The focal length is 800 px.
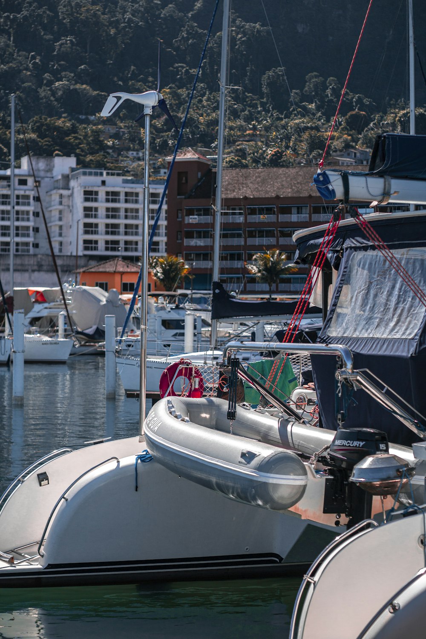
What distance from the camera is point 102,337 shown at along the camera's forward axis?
2020 inches

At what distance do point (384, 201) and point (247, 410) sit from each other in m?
2.82

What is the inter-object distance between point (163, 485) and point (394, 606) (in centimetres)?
360

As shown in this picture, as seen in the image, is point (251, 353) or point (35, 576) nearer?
point (35, 576)

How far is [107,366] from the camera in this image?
25109mm

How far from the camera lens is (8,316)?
39.0m

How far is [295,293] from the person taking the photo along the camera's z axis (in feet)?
227

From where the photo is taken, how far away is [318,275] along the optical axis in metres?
11.7

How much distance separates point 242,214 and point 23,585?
216 ft

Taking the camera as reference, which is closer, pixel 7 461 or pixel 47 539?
pixel 47 539

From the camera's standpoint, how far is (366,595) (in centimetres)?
553

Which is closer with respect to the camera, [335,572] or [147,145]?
[335,572]

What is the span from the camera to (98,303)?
5516 centimetres

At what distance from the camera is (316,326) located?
22641mm

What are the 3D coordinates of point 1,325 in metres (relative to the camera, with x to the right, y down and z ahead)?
(-12.22, 0.36, 46.31)

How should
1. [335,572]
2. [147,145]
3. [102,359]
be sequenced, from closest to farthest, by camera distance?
[335,572] → [147,145] → [102,359]

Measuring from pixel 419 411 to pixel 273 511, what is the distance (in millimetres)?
1919

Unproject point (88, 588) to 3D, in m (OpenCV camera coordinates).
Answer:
(-1.27, 2.74, 8.17)

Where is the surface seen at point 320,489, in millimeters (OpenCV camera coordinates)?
(943, 1483, 6988)

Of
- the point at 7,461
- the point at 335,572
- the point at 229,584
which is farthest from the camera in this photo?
the point at 7,461

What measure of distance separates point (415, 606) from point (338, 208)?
459 cm

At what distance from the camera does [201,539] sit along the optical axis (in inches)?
334

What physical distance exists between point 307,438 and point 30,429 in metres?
12.4
